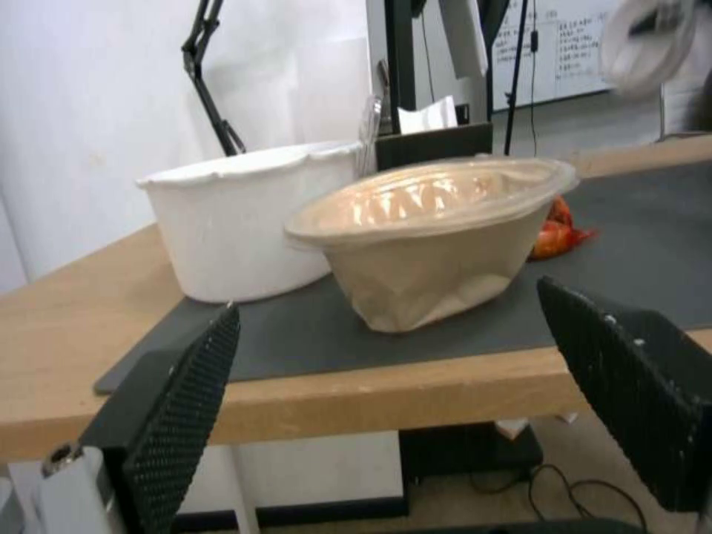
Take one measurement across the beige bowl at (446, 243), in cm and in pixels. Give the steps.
Actual span ≈ 11.6 cm
Edge pixels: (417, 164), (470, 308)
Span in the image = √((470 − 417)² + (308 − 164)²) = 153 px
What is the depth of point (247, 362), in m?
0.241
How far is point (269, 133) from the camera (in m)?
0.802
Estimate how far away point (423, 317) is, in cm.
23.9
